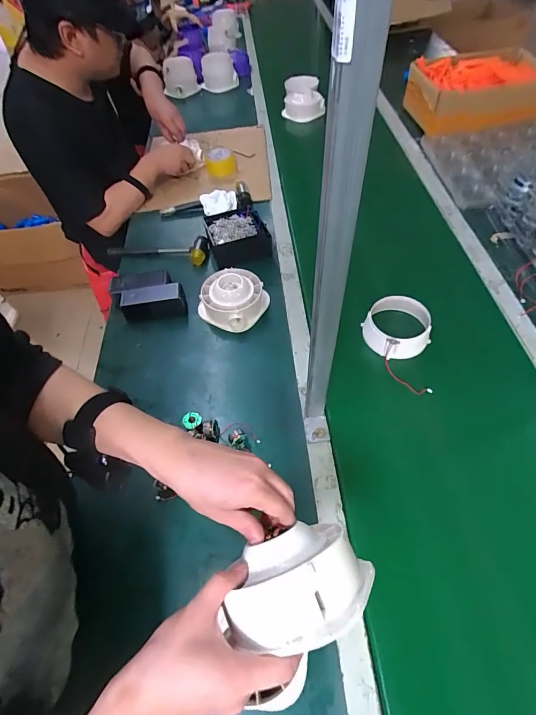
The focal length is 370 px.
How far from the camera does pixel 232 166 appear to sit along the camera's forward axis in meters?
1.13

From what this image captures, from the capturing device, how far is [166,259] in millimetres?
916

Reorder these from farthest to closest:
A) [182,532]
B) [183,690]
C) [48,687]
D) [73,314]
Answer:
[73,314] > [182,532] > [48,687] > [183,690]

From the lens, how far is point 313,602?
0.954 feet

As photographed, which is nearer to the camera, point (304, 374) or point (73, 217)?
point (304, 374)

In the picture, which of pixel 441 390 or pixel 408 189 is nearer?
pixel 441 390

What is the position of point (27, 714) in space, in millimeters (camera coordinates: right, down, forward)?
(-209, 310, 325)

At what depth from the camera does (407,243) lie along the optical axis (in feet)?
3.29

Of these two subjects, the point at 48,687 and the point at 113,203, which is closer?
the point at 48,687

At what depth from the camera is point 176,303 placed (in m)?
0.82

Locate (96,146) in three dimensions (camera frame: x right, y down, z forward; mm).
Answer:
(-439, -538, 958)

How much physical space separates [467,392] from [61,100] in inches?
45.06

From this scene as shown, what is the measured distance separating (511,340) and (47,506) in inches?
32.36

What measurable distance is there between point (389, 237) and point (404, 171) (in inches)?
10.16

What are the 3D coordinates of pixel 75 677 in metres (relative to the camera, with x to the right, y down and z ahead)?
(-0.235, 0.389, 0.456)

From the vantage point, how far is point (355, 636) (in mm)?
475

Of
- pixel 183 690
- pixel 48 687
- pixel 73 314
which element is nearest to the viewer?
pixel 183 690

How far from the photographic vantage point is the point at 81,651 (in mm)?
478

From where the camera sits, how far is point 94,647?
482mm

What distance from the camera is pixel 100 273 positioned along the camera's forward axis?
4.368 feet

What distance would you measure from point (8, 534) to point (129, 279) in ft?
1.98

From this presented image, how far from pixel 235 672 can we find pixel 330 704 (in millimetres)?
274

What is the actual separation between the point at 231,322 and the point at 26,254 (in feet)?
4.75
